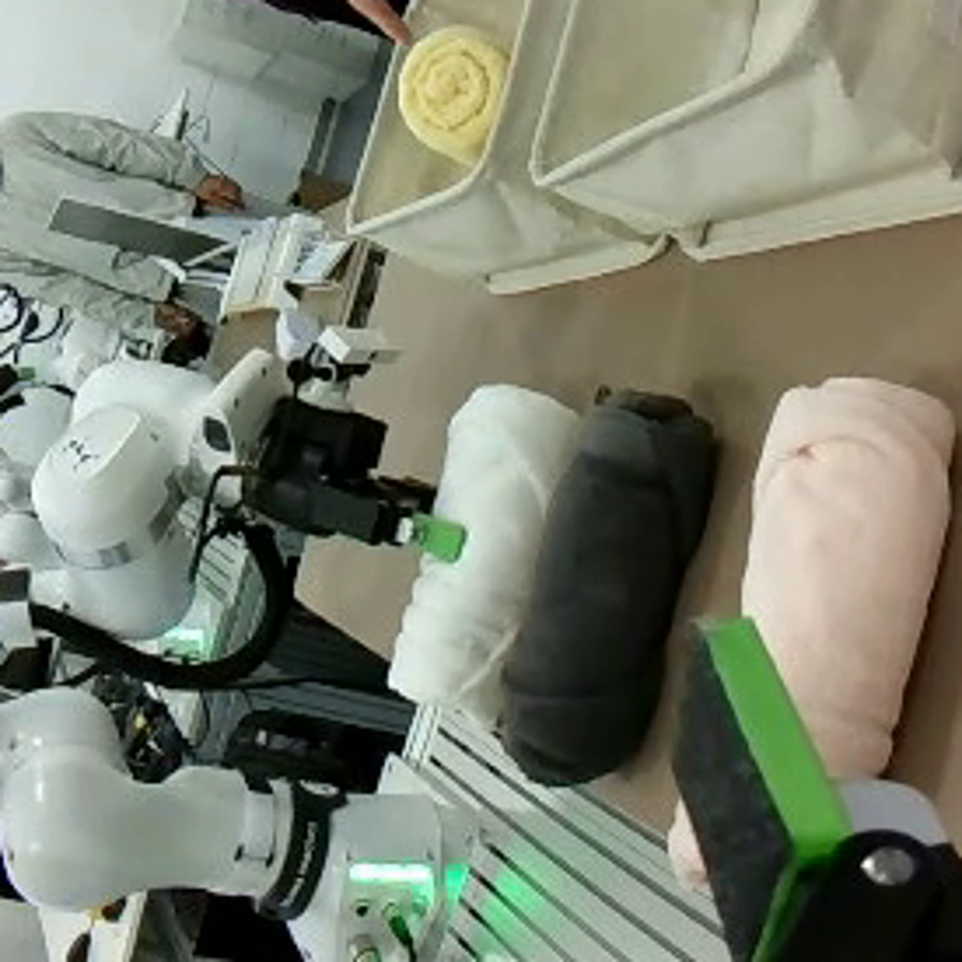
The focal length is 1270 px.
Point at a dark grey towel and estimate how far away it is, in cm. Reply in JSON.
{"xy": [624, 522], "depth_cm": 63.0}
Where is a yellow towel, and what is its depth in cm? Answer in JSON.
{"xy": [456, 68], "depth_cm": 77.5}
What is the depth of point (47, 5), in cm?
459.8
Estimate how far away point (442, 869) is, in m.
1.060
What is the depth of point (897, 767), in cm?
46.4
